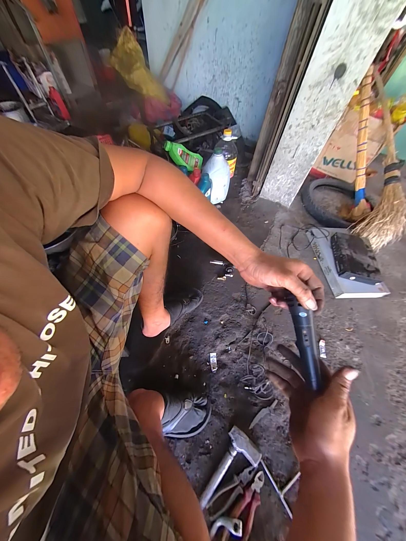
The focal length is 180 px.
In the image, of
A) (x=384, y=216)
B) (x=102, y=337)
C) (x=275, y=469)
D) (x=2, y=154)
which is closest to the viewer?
(x=2, y=154)

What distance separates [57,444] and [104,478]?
0.312 feet

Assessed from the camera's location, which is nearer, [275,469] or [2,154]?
[2,154]

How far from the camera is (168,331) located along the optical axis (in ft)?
2.440

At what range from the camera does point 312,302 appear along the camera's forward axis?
28.5 centimetres

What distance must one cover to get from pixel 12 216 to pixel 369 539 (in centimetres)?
109.4

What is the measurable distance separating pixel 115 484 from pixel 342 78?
4.420 feet

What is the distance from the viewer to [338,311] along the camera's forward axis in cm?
85.6

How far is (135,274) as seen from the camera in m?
0.375

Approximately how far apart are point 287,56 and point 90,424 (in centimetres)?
145.9

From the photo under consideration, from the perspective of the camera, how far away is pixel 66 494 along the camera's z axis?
240 millimetres

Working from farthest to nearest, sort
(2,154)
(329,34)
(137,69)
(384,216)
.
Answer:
1. (137,69)
2. (384,216)
3. (329,34)
4. (2,154)

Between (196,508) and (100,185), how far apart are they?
0.484 meters

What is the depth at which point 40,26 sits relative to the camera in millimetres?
1264

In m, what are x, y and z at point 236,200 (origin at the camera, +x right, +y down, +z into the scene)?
(0.229, -0.481, 1.229)

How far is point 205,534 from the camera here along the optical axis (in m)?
0.233

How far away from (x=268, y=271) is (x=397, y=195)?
3.860ft

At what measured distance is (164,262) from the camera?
1.435ft

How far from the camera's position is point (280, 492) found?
0.532 m

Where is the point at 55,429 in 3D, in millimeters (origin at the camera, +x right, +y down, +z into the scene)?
(-184, 199, 223)

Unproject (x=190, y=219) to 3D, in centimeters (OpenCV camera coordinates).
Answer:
(-2.4, -9.8, 34.6)

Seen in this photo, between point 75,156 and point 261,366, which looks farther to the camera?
point 261,366
